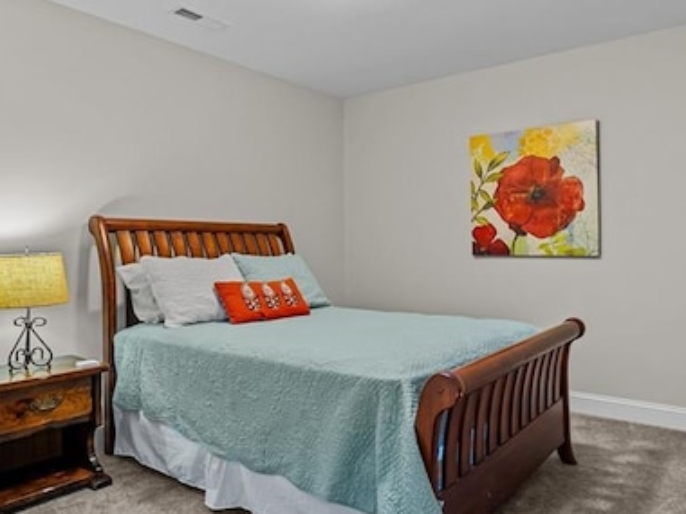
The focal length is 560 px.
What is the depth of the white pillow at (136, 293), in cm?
309.4
